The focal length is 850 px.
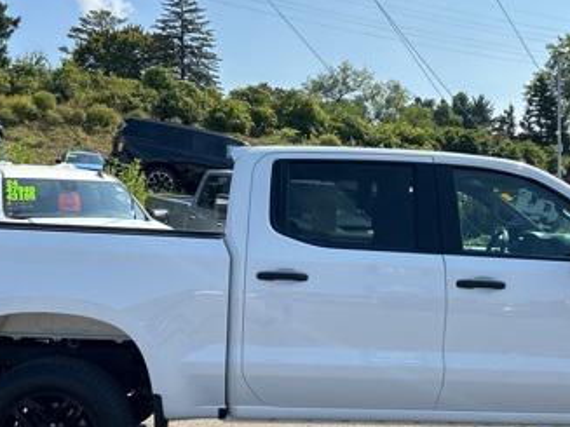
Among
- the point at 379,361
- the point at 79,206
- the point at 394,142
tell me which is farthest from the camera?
the point at 394,142

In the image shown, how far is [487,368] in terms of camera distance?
446cm

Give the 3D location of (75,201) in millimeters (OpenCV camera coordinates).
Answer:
(-2478, -132, 10411)

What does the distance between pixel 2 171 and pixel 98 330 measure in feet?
20.7

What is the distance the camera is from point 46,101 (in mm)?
35312

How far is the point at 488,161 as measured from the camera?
4803 mm

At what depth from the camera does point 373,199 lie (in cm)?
470

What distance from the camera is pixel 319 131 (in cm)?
4138

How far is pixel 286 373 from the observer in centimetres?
447

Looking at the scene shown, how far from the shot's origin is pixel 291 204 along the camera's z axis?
468 centimetres

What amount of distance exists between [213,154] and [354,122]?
2299 cm

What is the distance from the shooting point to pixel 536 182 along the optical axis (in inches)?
187

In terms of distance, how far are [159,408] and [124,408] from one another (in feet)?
0.59

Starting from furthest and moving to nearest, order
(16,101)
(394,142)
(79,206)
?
(394,142)
(16,101)
(79,206)

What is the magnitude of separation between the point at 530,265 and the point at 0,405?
289 cm

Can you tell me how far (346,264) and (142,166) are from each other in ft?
63.8

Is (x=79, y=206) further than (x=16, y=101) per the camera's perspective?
No

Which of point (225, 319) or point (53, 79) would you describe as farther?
point (53, 79)

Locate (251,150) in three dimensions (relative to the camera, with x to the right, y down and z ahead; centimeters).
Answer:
(-18, -35, 487)

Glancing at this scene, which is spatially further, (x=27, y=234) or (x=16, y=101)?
(x=16, y=101)

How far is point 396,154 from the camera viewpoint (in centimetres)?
481

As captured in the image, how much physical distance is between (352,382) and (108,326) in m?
1.35

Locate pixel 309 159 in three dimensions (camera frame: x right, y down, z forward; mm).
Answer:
(142, -301, 4800)
